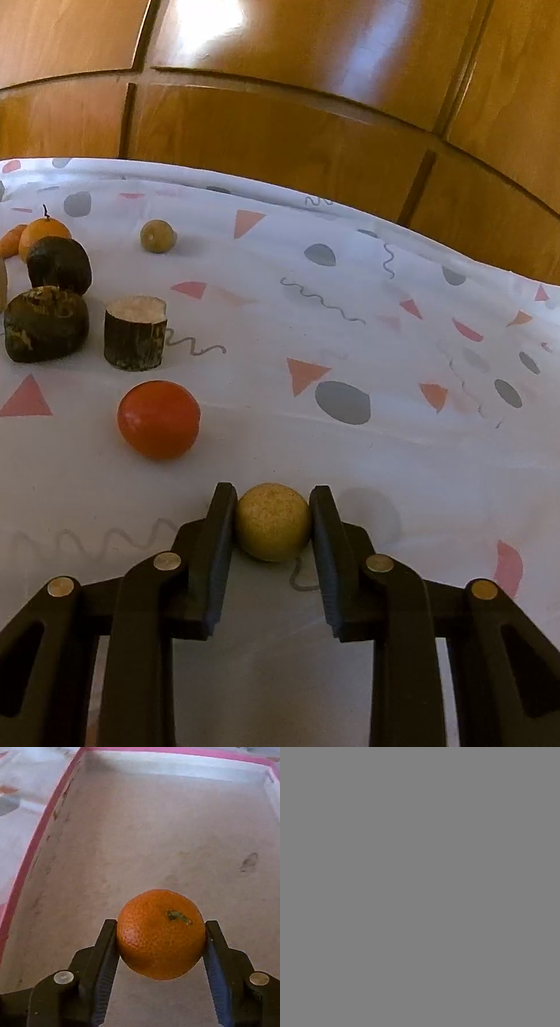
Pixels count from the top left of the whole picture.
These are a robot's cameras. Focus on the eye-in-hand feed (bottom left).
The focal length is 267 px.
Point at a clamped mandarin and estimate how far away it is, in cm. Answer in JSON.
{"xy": [160, 934], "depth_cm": 9.4}
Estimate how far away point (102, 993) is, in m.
0.08
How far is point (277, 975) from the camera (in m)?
0.13
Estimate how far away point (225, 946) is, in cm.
9.3
